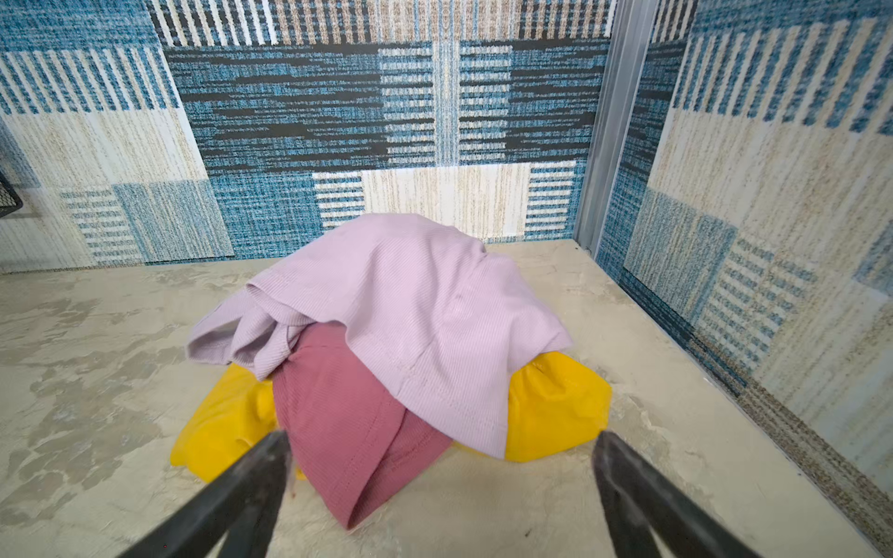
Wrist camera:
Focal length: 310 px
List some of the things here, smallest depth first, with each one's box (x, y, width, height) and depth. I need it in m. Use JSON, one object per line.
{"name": "dark pink cloth", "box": [272, 322, 180, 207], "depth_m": 0.191}
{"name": "yellow cloth", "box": [170, 352, 441, 130], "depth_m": 0.209}
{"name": "light pink cloth", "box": [187, 214, 384, 244], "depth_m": 0.210}

